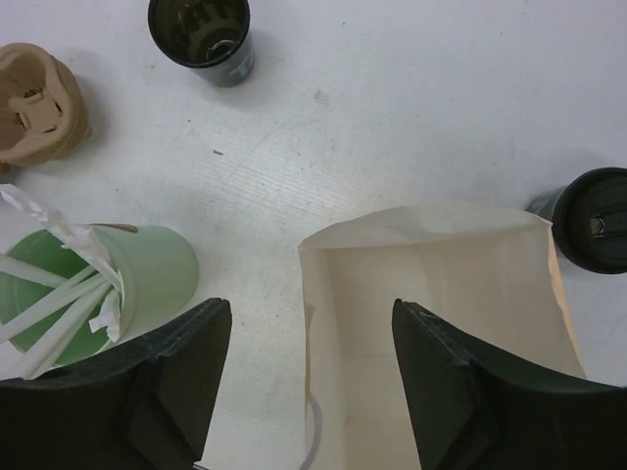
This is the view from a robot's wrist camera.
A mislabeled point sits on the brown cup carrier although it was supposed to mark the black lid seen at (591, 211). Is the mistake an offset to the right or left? left
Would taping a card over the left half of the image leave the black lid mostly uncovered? yes
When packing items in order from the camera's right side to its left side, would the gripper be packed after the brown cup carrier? no
